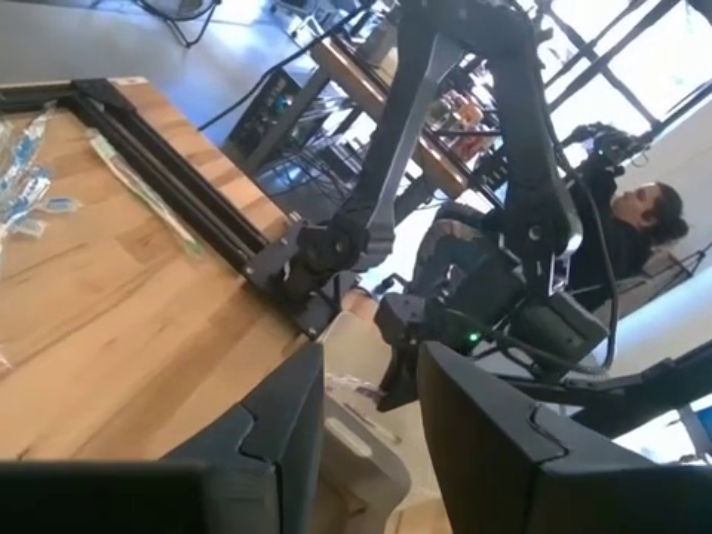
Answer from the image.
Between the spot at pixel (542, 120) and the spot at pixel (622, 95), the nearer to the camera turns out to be the spot at pixel (542, 120).
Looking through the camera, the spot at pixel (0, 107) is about 1.6 ft away.
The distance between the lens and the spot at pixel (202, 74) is 9.2 ft.
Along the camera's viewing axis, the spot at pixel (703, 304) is 12.4 ft out.
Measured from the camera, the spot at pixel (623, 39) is 10.9 ft away.
